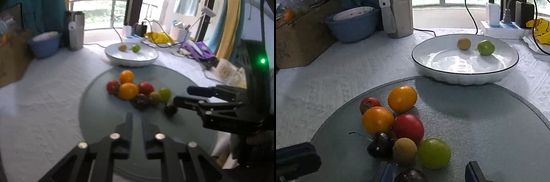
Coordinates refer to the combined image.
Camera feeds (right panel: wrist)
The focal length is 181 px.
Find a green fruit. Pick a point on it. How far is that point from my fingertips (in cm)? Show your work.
Where the fingertips would meet: pixel (429, 167), depth: about 12.9 cm
Green fruit: pixel (434, 152), depth: about 15.6 cm
Ahead = object depth - fingertip depth = 15.6 - 12.9 = 2.7 cm
Right of the fingertips: about 0.5 cm
Down from the fingertips: about -0.6 cm
Distance = sqrt(ahead^2 + right^2 + down^2) = sqrt(2.7^2 + 0.5^2 + (-0.6)^2) = 2.8 cm
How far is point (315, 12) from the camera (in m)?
0.366
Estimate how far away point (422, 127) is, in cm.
18.4
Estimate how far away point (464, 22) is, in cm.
167.3
